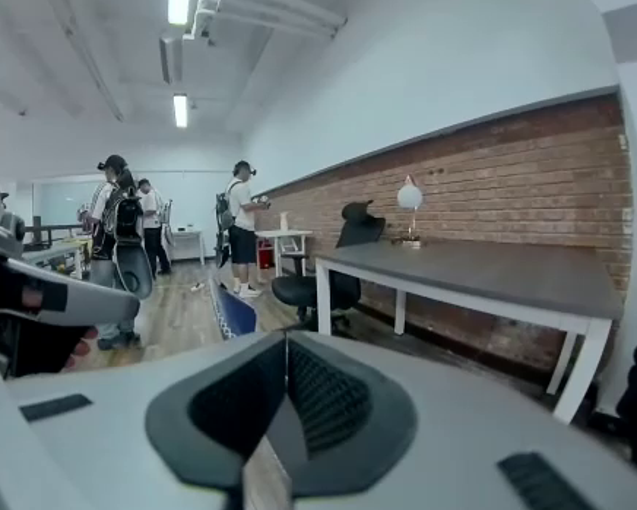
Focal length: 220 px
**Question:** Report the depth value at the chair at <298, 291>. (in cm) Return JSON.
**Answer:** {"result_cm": 138.5}

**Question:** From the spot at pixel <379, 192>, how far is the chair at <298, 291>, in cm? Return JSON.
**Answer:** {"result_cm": 102.9}

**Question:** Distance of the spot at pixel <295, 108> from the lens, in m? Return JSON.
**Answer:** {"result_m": 2.334}

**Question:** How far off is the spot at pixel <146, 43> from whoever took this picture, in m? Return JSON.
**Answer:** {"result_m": 1.429}

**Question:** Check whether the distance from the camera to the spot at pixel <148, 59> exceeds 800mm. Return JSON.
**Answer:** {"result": true}

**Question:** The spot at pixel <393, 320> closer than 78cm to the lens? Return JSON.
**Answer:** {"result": false}

